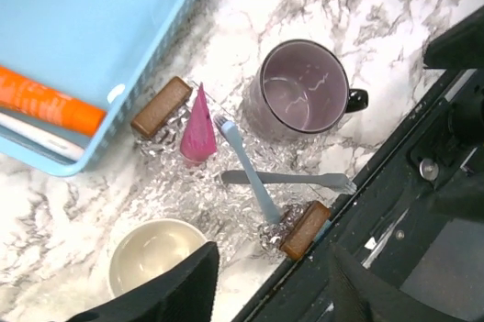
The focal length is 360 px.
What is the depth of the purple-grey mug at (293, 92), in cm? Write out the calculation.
Physical size: about 11.6 cm
Endpoints: (246, 121), (341, 64)
Size in pixels = sqrt((341 - 246)^2 + (121 - 64)^2) = 111 px
Distance = focal length * physical size / size in pixels = 360 * 11.6 / 111 = 37.6 cm
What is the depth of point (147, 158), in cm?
37.2
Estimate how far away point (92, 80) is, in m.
0.355
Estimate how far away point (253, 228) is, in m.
0.406
